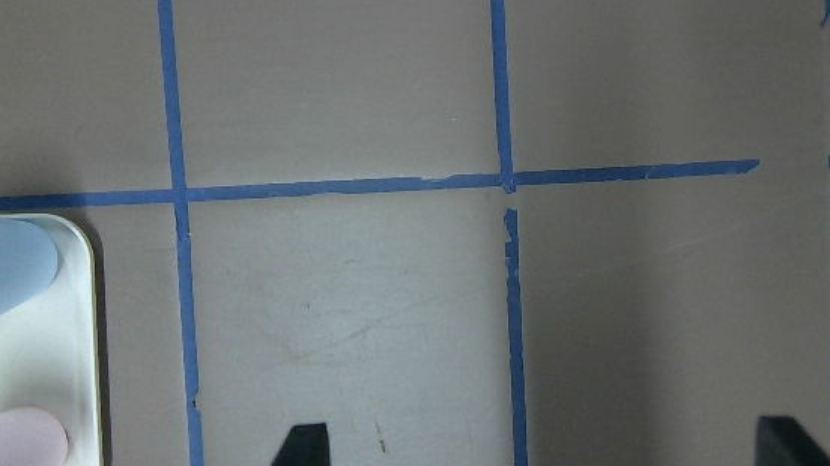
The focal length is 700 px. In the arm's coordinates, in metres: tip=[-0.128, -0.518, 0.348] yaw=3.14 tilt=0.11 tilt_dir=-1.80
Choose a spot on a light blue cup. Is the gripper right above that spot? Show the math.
Light blue cup: at (27, 250)
Going straight down, the gripper lands at: (495, 260)
Error right in the image ~ -0.315 m
Error up in the image ~ 0.018 m
Image right, in the arm's axes = (cos(yaw), sin(yaw)) = (cos(3.14), sin(3.14)) = (-1.000, 0.002)
Image up, in the arm's axes = (-sin(yaw), cos(yaw)) = (-0.002, -1.000)
Move = error right * image right + error up * image up = -0.315 * (-1.000, 0.002) + 0.018 * (-0.002, -1.000) = (0.315, -0.019) m
Target = tip + move = (-0.128, -0.518) + (0.315, -0.019) = (0.187, -0.537) m
Distance to move = sqrt(0.315**2 + (-0.019)**2) = 0.316 m
Lined up (within 0.02 m)? 0.316 >= 0.02, so no
